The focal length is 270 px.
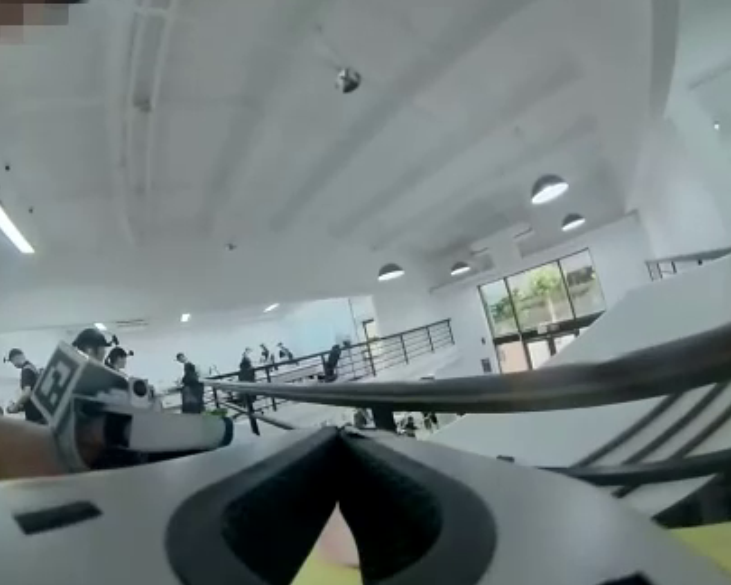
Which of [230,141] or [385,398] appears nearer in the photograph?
[385,398]

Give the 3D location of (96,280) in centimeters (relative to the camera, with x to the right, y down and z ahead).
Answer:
(-437.0, -19.0, 325.5)

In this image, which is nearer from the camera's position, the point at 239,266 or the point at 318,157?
the point at 318,157

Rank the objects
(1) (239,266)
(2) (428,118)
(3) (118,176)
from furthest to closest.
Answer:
1. (1) (239,266)
2. (2) (428,118)
3. (3) (118,176)

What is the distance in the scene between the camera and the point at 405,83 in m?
2.770

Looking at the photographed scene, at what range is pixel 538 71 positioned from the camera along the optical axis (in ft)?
8.944

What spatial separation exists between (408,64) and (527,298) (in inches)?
259.94

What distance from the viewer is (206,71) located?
6.119 feet

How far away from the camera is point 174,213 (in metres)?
3.638

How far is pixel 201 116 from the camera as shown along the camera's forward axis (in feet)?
7.614

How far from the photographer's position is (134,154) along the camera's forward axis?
2.195 metres

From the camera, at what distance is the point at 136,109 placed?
1743mm

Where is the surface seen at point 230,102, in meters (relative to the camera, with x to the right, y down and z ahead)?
(-1.380, -2.017, 2.308)

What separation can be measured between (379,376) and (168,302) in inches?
190.97

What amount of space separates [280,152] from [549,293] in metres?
7.247

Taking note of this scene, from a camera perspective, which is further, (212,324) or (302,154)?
(212,324)

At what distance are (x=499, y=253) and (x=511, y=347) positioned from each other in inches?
104.08

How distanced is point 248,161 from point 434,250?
4.987m

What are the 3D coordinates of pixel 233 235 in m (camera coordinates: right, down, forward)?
(-2.467, -1.081, 4.721)

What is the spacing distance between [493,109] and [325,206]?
3.224 metres

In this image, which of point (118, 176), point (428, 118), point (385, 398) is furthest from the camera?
point (428, 118)

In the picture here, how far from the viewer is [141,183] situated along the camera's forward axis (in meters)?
2.630

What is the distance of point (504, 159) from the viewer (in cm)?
456.4
